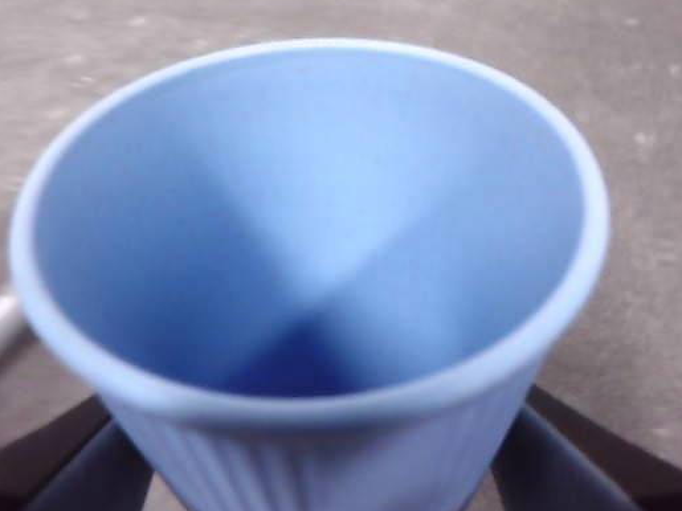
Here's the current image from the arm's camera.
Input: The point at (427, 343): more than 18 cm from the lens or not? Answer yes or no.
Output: no
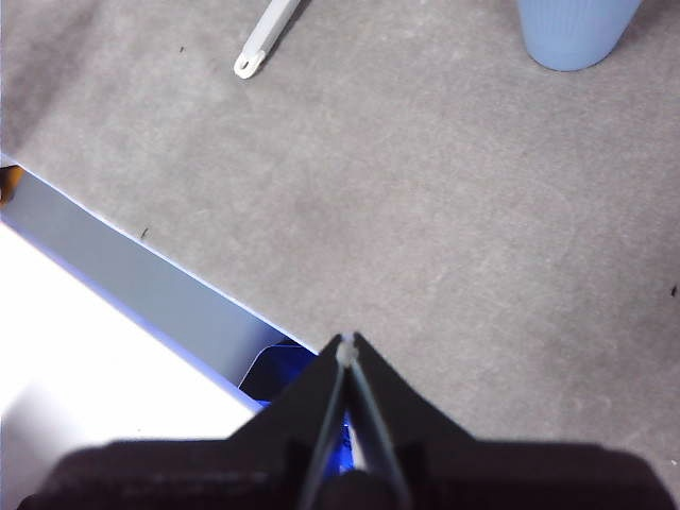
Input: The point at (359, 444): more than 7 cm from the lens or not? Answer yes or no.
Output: yes
